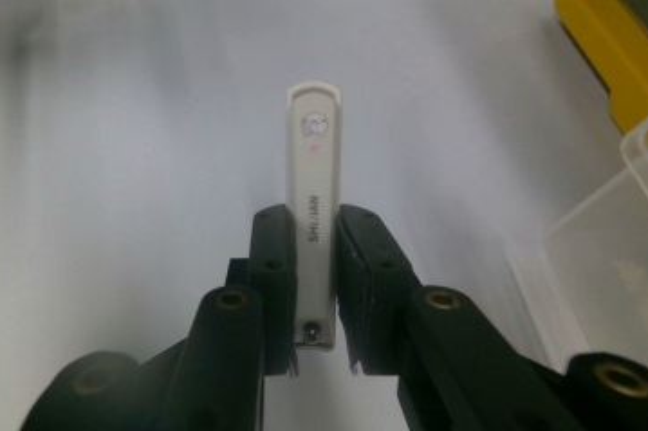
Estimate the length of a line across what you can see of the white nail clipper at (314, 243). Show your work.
Actual size ≈ 5.9 cm
Edge pixels: (314, 83), (314, 347)
Apparent size = 347 − 83 = 264 px
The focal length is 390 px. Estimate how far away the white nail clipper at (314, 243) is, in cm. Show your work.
Distance from the camera = focal length × actual size / apparent size = 390 × 5.9 / 264 = 8.7 cm
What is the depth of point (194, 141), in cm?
21.4
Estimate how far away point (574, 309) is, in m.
0.16
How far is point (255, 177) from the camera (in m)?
0.20
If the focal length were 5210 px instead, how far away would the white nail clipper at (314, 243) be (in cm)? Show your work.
Distance from the camera = focal length × actual size / apparent size = 5210 × 5.9 / 264 = 116.4 cm
